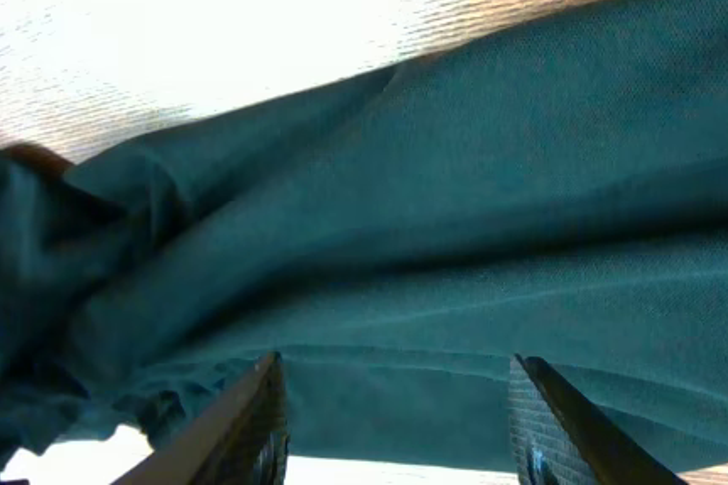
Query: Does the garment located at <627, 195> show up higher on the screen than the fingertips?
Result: Yes
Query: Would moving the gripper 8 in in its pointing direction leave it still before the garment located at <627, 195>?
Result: No
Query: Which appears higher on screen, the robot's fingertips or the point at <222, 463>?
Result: The robot's fingertips
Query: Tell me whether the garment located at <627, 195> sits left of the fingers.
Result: No
